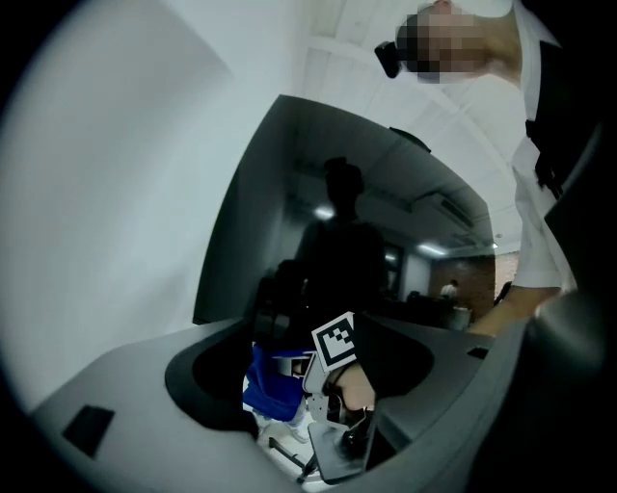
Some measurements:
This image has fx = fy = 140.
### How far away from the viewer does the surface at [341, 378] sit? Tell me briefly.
The surface at [341, 378] sits about 14.8 centimetres away.

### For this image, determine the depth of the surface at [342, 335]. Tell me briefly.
The camera is 17.9 centimetres from the surface at [342, 335].

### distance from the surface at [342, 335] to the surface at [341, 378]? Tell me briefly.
Just about 5.9 centimetres.

